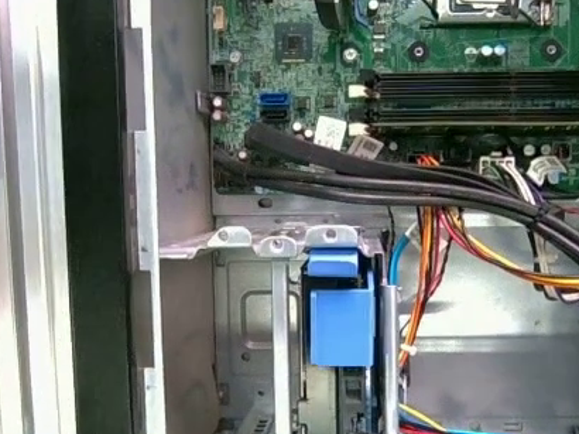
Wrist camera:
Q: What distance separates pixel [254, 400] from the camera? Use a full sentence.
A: The depth of pixel [254, 400] is 0.347 meters.
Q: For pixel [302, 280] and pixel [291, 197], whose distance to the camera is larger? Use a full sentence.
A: Of pixel [302, 280] and pixel [291, 197], the camera is farther from pixel [291, 197].
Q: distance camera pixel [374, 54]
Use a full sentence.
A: The z-distance from the camera to pixel [374, 54] is 0.317 meters.
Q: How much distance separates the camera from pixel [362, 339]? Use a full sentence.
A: Measured from the camera, pixel [362, 339] is 0.184 meters away.
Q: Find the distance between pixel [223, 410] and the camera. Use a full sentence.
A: The distance from the camera to pixel [223, 410] is 0.349 meters.
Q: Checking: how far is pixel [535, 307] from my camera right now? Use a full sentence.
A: In camera coordinates, pixel [535, 307] has a depth of 0.327 meters.
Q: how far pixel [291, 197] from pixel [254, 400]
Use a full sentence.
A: The real-world distance between pixel [291, 197] and pixel [254, 400] is approximately 0.128 meters.
